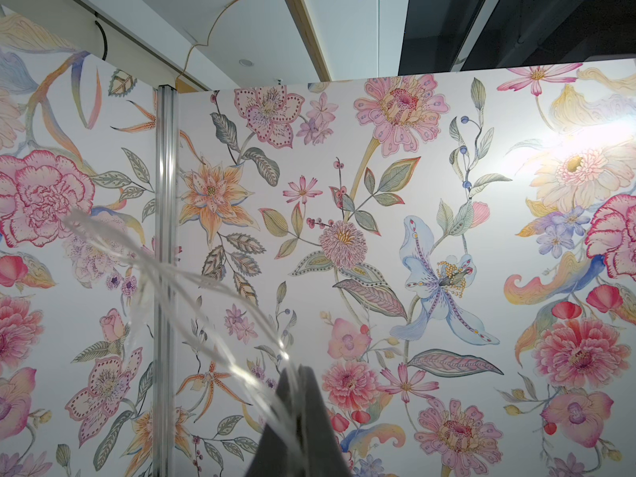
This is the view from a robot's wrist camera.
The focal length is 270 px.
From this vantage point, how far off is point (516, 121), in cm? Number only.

49.4

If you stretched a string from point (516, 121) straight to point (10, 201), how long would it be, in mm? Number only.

831

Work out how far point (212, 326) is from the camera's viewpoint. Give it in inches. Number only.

25.8

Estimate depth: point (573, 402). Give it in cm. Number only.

51.1

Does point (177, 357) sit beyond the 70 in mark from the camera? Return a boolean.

False

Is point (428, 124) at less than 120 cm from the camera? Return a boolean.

True

